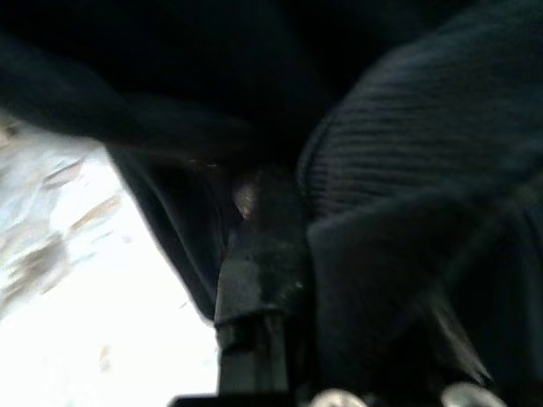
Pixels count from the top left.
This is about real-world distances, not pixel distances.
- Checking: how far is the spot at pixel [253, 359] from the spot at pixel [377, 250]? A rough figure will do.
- It comes to 0.04m.
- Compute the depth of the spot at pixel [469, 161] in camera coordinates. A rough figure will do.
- About 0.08m.
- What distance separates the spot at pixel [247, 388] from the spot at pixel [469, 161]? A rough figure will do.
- Estimated: 0.07m.
